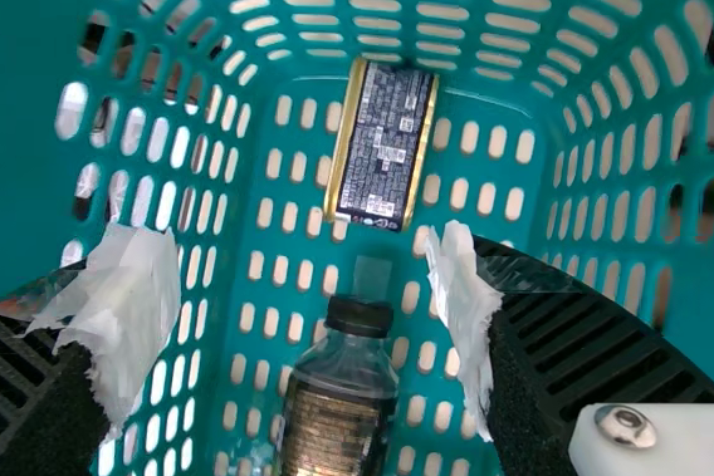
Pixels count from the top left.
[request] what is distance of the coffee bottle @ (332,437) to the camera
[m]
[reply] The camera is 0.26 m from the coffee bottle @ (332,437).
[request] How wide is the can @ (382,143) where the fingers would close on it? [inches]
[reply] Around 2 in, I'd say.
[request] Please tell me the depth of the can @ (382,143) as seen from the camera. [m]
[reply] Estimated at 0.28 m.
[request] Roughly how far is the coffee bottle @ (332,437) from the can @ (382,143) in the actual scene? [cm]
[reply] Approximately 16 cm.
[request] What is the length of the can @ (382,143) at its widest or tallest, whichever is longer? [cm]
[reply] Estimated 9 cm.
